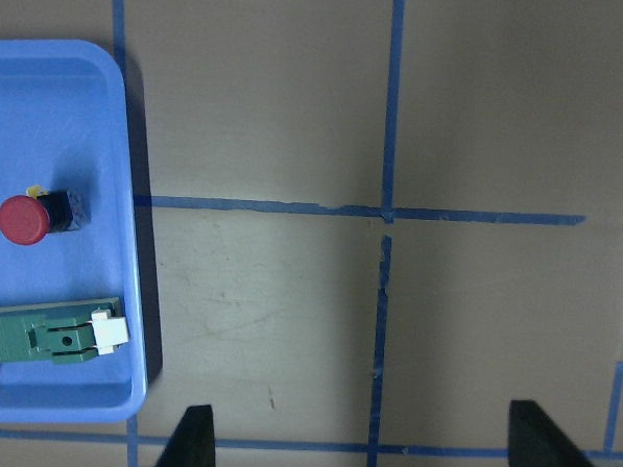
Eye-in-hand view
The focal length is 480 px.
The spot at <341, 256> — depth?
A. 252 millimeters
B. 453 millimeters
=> B
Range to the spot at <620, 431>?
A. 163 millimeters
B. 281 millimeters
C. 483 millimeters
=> C
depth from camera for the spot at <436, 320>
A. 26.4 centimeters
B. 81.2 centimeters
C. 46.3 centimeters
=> C
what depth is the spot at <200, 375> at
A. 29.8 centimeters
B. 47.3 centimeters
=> B
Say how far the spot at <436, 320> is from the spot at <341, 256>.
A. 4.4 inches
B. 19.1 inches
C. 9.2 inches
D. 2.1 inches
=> A
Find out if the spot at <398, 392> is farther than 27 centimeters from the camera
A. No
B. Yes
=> B
